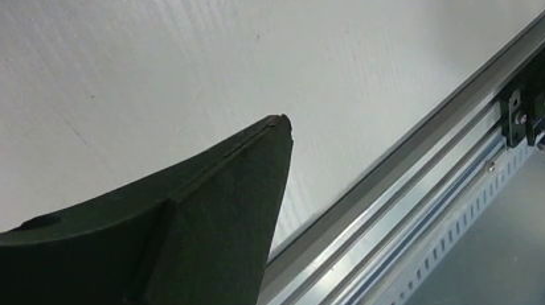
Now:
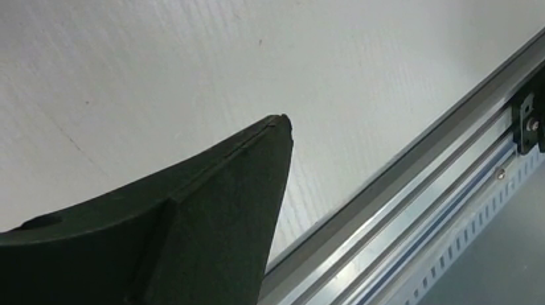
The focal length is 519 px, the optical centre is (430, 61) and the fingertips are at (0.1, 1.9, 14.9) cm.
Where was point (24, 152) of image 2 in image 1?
[32, 146]
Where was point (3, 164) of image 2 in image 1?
[13, 158]
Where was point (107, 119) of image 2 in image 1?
[112, 113]
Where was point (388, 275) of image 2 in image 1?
[382, 267]
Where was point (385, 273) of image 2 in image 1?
[380, 266]
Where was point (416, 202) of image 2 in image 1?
[408, 195]
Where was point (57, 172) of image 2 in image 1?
[64, 165]
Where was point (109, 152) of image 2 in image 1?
[114, 146]
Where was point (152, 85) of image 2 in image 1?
[155, 79]
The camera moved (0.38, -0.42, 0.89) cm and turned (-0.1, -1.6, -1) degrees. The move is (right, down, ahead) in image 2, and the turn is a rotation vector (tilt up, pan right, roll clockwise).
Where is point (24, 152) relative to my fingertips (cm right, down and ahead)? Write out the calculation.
Same point in image 1: (32, 146)
Lens distortion: small
Without the rotation = (32, 146) rotated by (0.1, 1.6, 1) degrees = (53, 137)
Parallax in x = 53 − 24 = 29 px
Pixels from centre = 53 − 430 = -377 px
Depth = (focal length × move right − pixels from centre × move ahead) ÷ parallax = (519 × 0.38 − (-377) × 0.89) ÷ 29 = (197.22 − (-335.53)) ÷ 29 = 532.75 ÷ 29 = 18.4 cm
Right of the camera ≈ -14.6 cm
Down from the camera ≈ 3.3 cm
From the fingertips = (right, down, depth) − fingertips = (-14.6, 3.3, 18.4) − (0.1, 1.9, 14.9) = (-14.7, 1.4, 3.5) cm
If I closed now, would that point be between the fingertips? no
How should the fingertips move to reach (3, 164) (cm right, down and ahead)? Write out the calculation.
Same point in image 1: (13, 158)
Lens distortion: small
Without the rotation = (13, 158) rotated by (0.1, 1.6, 1) degrees = (35, 148)
Parallax in x = 35 − 3 = 32 px
Pixels from centre = 35 − 430 = -395 px
Depth = (focal length × move right − pixels from centre × move ahead) ÷ parallax = (519 × 0.38 − (-395) × 0.89) ÷ 32 = (197.22 − (-351.55)) ÷ 32 = 548.77 ÷ 32 = 17.1 cm
Right of the camera ≈ -14.3 cm
Down from the camera ≈ 3.5 cm
From the fingertips = (right, down, depth) − fingertips = (-14.3, 3.5, 17.1) − (0.1, 1.9, 14.9) = (-14.4, 1.6, 2.2) cm
If I closed now, would that point be between the fingertips? no
